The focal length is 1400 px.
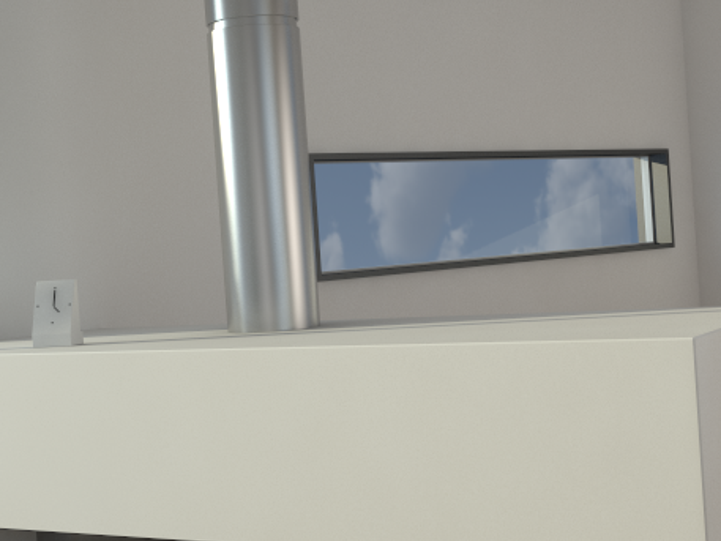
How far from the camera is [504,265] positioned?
5.09m

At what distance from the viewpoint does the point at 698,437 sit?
2.32m

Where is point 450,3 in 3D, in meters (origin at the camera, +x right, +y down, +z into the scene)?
(0.31, -0.94, 4.93)

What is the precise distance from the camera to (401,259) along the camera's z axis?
15.9 ft

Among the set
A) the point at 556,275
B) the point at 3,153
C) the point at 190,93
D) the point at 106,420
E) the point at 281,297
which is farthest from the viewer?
the point at 556,275

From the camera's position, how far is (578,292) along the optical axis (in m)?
5.40

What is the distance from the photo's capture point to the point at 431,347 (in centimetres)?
254

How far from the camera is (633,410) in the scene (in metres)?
2.37

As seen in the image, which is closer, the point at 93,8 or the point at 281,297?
the point at 281,297

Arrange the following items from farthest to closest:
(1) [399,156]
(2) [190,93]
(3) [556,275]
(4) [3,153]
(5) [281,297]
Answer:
(3) [556,275], (1) [399,156], (2) [190,93], (4) [3,153], (5) [281,297]

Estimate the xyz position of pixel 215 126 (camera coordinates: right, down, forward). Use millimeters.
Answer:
(-339, -335, 3250)

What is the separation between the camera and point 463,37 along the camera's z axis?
497 cm

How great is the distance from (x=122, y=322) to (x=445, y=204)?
152 cm

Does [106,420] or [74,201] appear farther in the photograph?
[74,201]

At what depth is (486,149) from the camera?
16.6 feet

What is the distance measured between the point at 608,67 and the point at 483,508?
3397 mm

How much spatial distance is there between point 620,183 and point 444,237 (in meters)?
1.11

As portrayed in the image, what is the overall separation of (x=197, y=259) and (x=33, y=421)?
1.18m

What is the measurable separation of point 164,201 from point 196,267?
222 mm

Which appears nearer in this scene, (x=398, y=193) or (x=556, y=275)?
(x=398, y=193)

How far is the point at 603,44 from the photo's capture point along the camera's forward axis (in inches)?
219

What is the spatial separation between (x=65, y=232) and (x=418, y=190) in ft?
5.03

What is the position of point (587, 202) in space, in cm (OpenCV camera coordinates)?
(90, -27, 561)
